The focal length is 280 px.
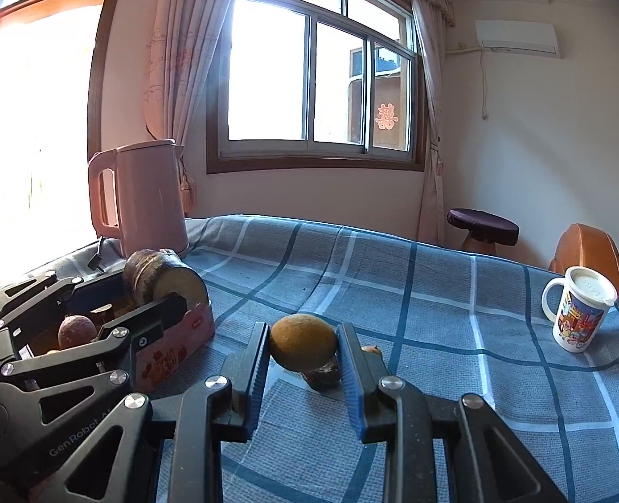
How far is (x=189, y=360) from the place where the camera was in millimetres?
248

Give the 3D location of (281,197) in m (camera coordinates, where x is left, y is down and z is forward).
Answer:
(0.147, -0.289, 1.442)

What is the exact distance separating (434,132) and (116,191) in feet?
7.795

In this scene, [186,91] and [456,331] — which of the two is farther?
[186,91]

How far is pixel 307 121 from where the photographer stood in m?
1.469

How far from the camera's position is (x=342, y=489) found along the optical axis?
133mm

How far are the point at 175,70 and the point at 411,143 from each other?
1909 millimetres

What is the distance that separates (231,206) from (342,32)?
142.0 cm

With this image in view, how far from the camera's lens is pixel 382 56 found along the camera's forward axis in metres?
1.677

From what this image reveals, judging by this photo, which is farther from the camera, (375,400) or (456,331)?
(456,331)

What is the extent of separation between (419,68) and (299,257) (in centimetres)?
232.6

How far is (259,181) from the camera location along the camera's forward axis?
1331 mm

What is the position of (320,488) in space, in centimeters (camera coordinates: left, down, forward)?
(-0.9, 16.2, 13.4)

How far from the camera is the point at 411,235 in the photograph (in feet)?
7.785

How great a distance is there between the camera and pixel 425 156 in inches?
85.33

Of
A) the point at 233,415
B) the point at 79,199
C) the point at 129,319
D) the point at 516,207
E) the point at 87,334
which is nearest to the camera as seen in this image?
the point at 233,415

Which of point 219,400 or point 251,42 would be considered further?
point 251,42

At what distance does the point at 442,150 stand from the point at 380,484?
270.5cm

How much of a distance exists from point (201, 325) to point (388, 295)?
0.257m

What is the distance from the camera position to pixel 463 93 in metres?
1.924

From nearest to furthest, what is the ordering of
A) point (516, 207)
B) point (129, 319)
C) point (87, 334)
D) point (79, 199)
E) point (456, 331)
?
point (129, 319)
point (87, 334)
point (456, 331)
point (79, 199)
point (516, 207)

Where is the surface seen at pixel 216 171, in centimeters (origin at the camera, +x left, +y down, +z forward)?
(43.0, -37.5, 118.1)

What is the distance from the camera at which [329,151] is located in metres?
1.631
